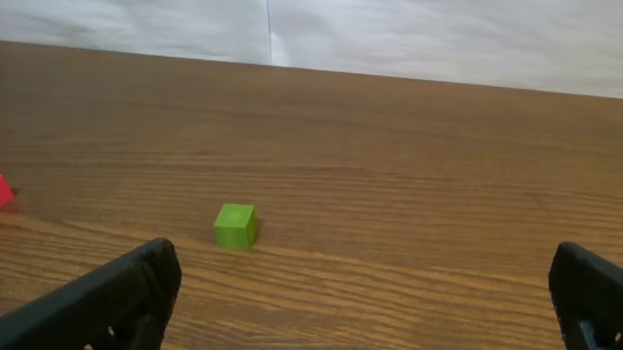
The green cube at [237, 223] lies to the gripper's left.
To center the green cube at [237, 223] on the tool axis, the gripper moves 10.5cm left and 12.8cm down.
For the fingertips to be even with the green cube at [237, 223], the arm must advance 16.7cm.
